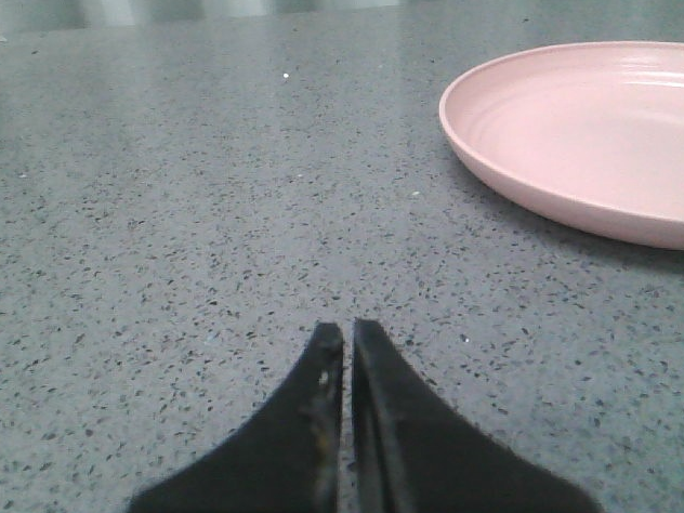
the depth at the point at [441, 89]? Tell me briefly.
About 36.0 cm.
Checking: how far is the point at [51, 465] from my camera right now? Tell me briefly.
I'd estimate 15.1 cm.
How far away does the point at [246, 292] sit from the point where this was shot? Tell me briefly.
It's about 20.4 cm away.
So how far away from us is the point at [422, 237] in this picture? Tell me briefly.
22.4 cm.
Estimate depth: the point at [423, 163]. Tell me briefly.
Somewhere near 27.5 cm.
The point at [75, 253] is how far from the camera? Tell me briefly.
23.3 cm or so.
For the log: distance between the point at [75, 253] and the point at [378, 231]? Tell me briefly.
About 13.1 cm.
